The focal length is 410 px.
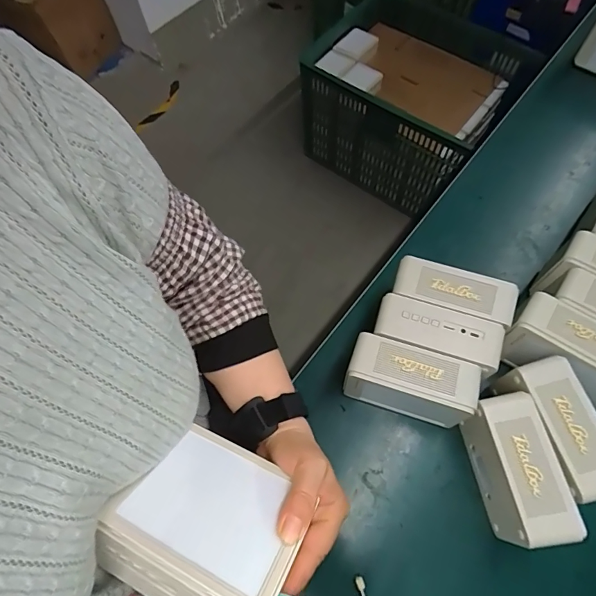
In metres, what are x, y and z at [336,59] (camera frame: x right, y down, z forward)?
(0.131, -0.816, 1.415)

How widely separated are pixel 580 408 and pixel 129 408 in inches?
16.79

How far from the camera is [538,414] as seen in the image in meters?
0.42

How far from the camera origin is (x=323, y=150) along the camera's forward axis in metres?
1.64

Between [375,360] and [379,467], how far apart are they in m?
0.15

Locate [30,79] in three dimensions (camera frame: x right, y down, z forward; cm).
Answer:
(-12.2, -10.0, 18.9)

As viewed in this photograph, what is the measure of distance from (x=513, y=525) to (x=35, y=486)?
45.7 centimetres

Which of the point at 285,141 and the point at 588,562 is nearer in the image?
the point at 588,562

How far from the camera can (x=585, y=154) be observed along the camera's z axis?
2.240ft

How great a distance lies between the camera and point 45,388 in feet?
0.64

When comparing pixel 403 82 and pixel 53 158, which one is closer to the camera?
pixel 53 158

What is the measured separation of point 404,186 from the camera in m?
1.50

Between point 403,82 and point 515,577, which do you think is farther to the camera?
point 403,82

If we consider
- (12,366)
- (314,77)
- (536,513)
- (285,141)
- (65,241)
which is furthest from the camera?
(285,141)

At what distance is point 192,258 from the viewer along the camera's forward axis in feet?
1.06

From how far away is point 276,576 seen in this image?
0.26 metres

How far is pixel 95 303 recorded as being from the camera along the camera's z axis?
0.725 ft

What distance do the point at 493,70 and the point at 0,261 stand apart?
165.9 cm

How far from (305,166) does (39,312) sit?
1770 millimetres

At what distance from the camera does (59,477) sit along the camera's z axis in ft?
0.69

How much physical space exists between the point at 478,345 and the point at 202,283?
305 millimetres

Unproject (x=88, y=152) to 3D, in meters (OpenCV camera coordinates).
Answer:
(-0.110, -0.076, 0.218)

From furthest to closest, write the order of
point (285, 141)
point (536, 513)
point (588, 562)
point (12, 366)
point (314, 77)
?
point (285, 141)
point (314, 77)
point (588, 562)
point (536, 513)
point (12, 366)
